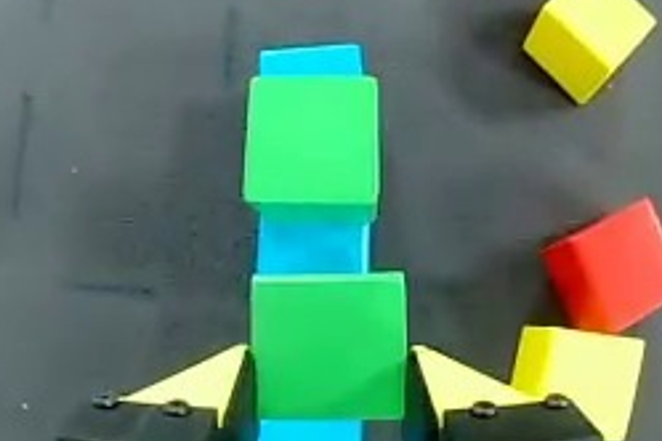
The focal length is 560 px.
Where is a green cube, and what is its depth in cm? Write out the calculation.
Location: (331, 336)
Edges: (253, 346), (405, 346)
Span in the image = 405 - 253 = 152 px
Physical span ≈ 3.1 cm
Depth = focal length * physical span / span in the image = 560 * 3.1 / 152 = 11.4 cm
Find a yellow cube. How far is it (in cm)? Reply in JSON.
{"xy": [583, 35], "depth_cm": 16.0}
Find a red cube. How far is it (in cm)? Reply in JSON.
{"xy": [612, 269], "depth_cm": 13.9}
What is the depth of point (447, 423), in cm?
7.8
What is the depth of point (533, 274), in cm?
16.9
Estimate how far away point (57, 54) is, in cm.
20.6
